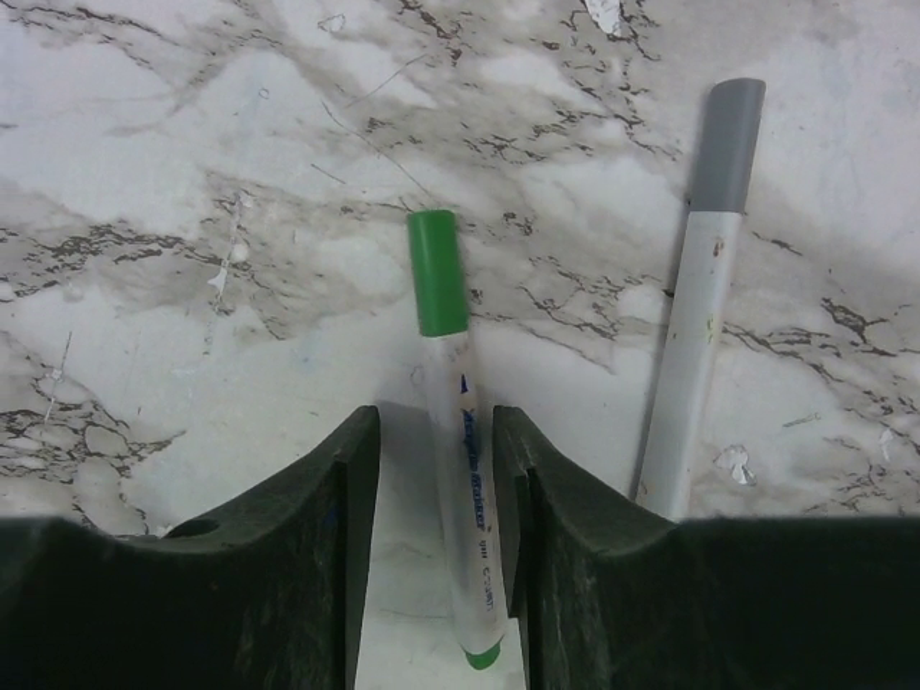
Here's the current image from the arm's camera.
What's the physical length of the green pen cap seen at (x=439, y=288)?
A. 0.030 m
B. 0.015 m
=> A
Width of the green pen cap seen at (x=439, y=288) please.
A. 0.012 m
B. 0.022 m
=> A
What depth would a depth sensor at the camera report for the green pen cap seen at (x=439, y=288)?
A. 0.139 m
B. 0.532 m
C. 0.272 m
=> A
